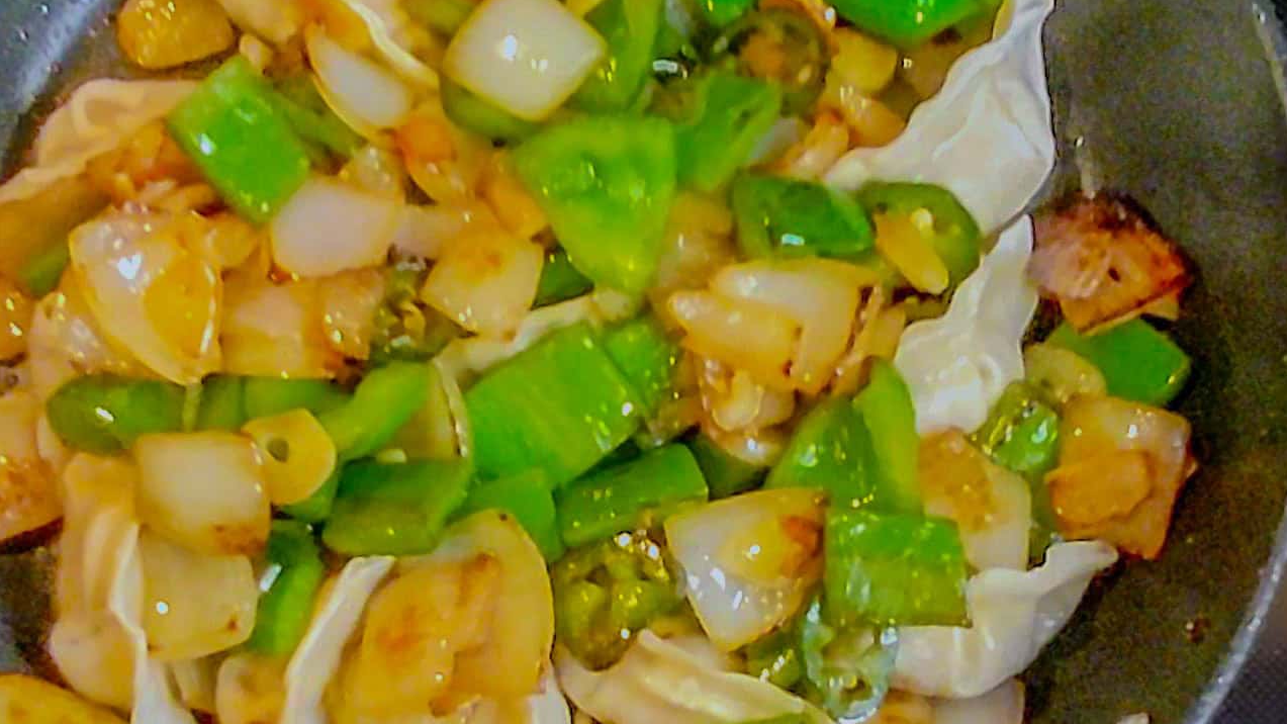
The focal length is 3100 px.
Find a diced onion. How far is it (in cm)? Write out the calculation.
Location: (748, 560)
Opposite edges: (700, 626), (803, 488)
Apparent span = √((803 - 700)² + (626 - 488)²) = 172 px
True span ≈ 3.4 cm
Depth = focal length × true span / apparent span = 3100 × 3.4 / 172 = 61.3 cm
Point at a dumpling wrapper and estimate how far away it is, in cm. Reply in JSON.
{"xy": [707, 700], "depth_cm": 61.4}
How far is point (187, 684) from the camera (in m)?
0.63
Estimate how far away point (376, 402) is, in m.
0.61
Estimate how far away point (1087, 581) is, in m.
0.62
